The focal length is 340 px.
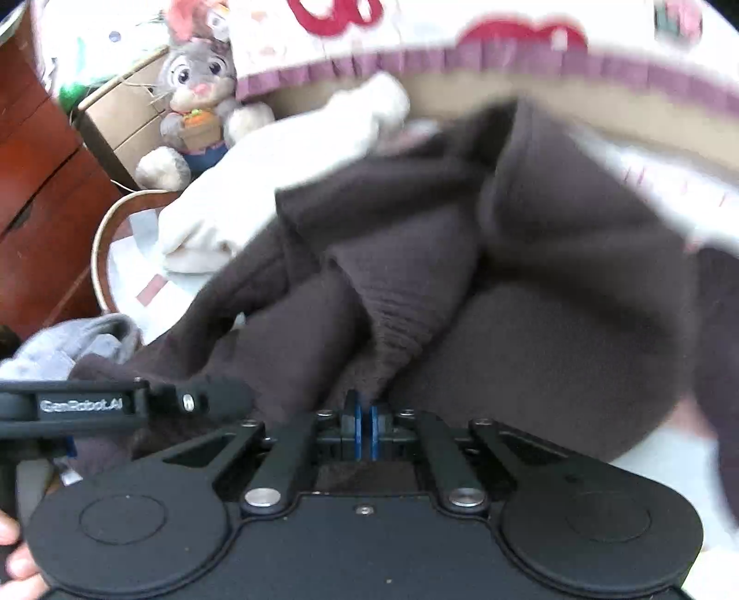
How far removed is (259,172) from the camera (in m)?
0.352

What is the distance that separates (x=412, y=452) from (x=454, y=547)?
4.6cm

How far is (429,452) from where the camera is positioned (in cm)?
7.1

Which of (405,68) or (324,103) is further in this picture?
(324,103)

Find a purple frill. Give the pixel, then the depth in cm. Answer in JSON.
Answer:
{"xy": [508, 56], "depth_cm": 32.7}

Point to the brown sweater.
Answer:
(554, 296)

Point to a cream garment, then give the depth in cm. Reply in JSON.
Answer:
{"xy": [259, 185], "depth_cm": 33.0}

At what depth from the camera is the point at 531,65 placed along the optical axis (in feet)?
1.048

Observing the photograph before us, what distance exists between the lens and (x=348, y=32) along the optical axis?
434 mm

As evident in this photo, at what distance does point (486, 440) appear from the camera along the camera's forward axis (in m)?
0.076

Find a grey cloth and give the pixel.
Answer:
[79, 342]

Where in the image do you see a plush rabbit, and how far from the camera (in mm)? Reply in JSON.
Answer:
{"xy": [199, 102], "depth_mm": 570}

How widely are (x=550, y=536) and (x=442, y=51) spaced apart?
1.858 ft

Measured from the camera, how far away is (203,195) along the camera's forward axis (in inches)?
13.99

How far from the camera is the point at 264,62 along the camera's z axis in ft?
1.693

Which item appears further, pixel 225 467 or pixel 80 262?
pixel 80 262

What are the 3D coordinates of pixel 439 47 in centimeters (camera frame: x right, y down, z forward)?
(12.0, -41.1, 37.7)

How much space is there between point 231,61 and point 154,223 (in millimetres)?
425

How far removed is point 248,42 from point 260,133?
25.9cm

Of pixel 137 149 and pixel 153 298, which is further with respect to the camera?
pixel 137 149

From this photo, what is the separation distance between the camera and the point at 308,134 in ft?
1.359

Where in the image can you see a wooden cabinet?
(42, 194)

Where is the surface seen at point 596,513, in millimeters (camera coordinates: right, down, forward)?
(43, 36, 41)
